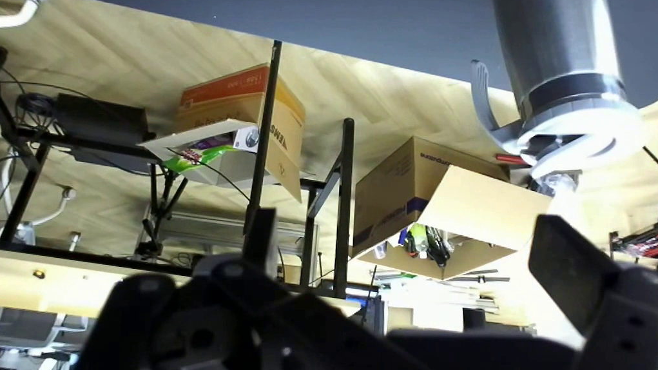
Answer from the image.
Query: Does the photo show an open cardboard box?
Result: yep
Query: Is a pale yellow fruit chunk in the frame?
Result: nope
